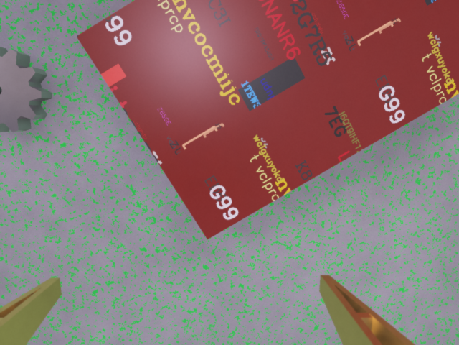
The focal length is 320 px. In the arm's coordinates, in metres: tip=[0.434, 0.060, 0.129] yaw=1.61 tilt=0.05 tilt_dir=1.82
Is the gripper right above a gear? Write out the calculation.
Gear: pixel (20, 91)
Where the gripper would land: (197, 213)
Offset right in the image ≈ -0.094 m
Offset up in the image ≈ 0.068 m
Image right, in the arm's axes = (cos(yaw), sin(yaw)) = (cos(1.61), sin(1.61)) = (-0.039, 0.999)
Image up, in the arm's axes = (-sin(yaw), cos(yaw)) = (-0.999, -0.039)
Move = offset right × image right + offset up × image up = -0.094 × (-0.039, 0.999) + 0.068 × (-0.999, -0.039) = (-0.064, -0.097) m
Goal = tip + move = (0.434, 0.060) + (-0.064, -0.097) = (0.370, -0.037) m
Distance to move = √((-0.064)² + (-0.097)²) = 0.116 m
Lined up (within 0.02 m)? 0.116 ≥ 0.02, so no
